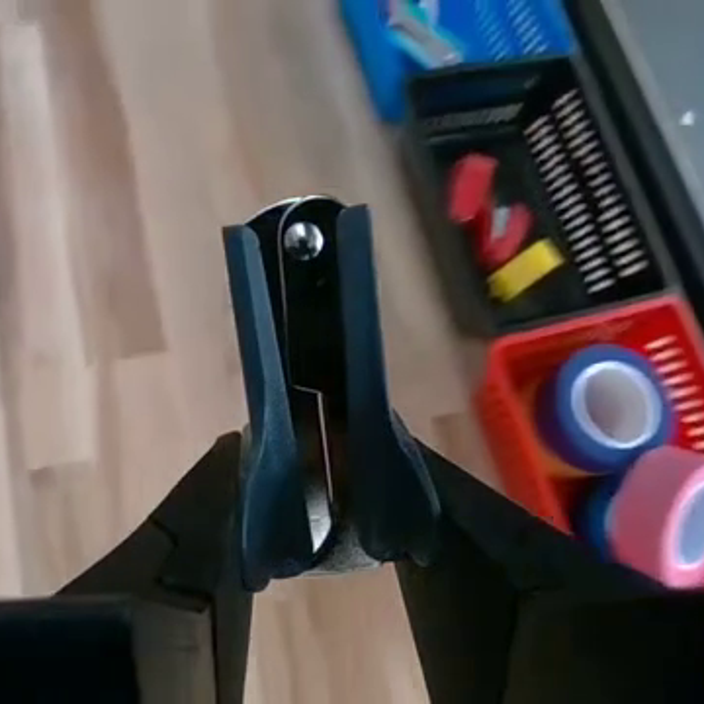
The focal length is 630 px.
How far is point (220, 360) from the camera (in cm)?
34.8
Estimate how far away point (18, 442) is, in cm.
32.3
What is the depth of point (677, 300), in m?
0.33
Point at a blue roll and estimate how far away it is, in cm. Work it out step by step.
Pixel: (601, 401)
Endpoints: (548, 445), (655, 375)
Apparent size = √((655 − 548)² + (445 − 375)²) = 128 px
Real size ≈ 6.4 cm
Depth = focal length × real size / apparent size = 630 × 6.4 / 128 = 31.5 cm
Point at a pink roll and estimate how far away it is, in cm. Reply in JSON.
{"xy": [675, 505], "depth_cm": 27.2}
